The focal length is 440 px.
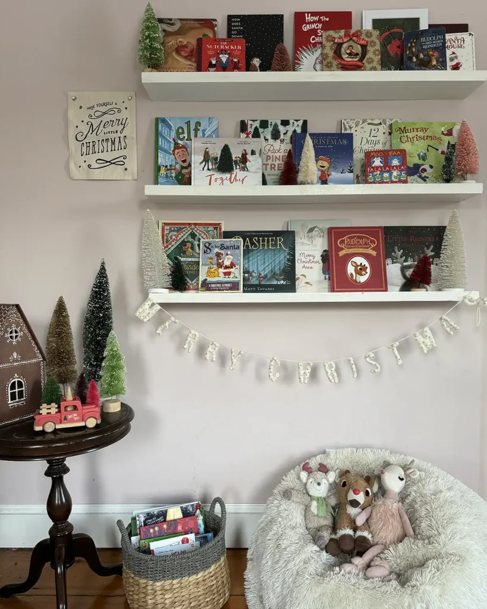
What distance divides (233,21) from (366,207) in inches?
34.2

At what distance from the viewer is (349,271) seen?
1640 millimetres

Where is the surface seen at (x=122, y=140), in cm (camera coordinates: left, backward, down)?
(47, -171, -64)

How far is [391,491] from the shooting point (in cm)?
148

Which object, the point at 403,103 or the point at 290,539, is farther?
the point at 403,103

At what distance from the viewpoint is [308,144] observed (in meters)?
1.55

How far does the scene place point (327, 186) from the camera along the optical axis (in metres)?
1.54

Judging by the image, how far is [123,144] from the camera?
1.71 m

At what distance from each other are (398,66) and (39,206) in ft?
4.85

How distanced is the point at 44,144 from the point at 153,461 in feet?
4.37

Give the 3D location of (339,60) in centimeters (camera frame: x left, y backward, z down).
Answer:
(-35, -158, -88)

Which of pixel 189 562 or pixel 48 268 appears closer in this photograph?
pixel 189 562

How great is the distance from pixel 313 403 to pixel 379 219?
2.54ft

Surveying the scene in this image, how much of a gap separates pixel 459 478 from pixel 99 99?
2074 mm

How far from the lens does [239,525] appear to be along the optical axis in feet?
5.79

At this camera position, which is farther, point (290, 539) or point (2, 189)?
point (2, 189)

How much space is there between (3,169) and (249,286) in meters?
1.07

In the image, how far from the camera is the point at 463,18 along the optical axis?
166 centimetres

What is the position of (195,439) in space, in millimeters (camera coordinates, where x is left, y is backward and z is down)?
(191, -1766, 544)

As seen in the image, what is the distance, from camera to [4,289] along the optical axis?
1.75m

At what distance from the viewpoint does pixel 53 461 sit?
1339 millimetres
